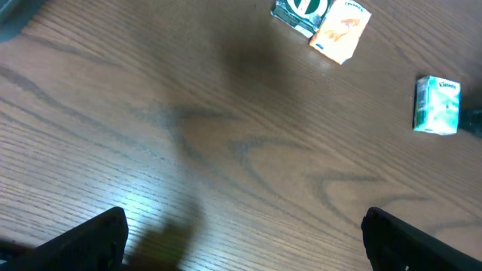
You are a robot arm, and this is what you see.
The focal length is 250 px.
Want to know: the green packet at (437, 102) or the snack packet at (335, 40), nearer the gripper tips?
the snack packet

